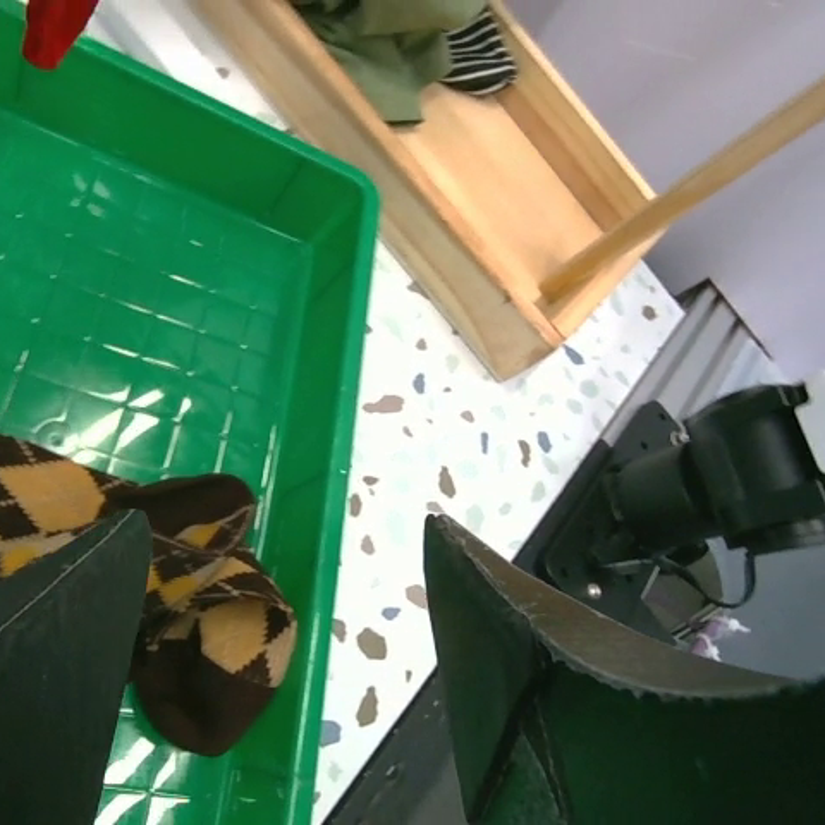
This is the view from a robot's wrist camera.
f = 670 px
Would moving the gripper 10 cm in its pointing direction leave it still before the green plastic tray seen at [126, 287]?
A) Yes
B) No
A
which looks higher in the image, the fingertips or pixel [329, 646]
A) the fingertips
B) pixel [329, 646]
A
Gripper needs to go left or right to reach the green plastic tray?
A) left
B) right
A
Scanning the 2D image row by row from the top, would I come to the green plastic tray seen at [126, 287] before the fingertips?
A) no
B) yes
B
